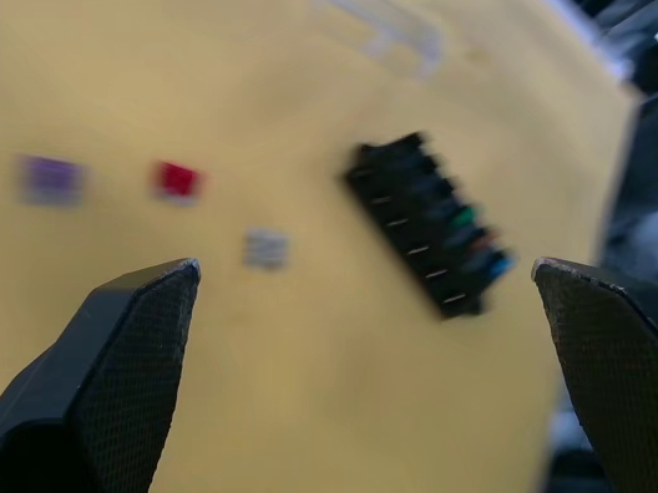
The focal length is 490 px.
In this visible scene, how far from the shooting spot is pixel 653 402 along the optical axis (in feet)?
0.22

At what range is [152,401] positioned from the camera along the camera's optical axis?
7.7 cm

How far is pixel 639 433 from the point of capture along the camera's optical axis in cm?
7.1

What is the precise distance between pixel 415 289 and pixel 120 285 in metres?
0.20

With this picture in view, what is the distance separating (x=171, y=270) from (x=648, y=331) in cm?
7.5

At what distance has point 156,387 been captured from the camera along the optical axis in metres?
0.08

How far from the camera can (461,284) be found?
24.4cm

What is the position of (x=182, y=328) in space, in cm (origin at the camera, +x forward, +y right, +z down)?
(9.3, -2.8, 1.6)

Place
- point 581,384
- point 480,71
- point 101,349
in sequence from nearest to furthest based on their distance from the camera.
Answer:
point 101,349 → point 581,384 → point 480,71

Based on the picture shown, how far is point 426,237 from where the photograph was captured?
250 millimetres

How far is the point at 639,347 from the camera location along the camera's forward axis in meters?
0.07

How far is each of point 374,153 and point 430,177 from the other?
0.108ft

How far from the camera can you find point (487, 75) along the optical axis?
0.43 meters

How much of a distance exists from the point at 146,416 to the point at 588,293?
7.5 centimetres

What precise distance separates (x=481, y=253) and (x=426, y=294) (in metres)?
0.04

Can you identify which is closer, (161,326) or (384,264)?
(161,326)

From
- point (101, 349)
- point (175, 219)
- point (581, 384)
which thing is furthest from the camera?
point (175, 219)

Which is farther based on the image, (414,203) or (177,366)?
(414,203)

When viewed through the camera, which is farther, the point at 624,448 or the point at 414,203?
the point at 414,203

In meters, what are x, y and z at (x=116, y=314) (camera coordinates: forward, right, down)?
(0.068, -0.030, 0.010)

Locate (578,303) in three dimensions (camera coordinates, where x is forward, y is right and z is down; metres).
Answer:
(0.088, 0.045, 0.010)

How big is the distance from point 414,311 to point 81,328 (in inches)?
7.98

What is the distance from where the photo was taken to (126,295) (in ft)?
0.23
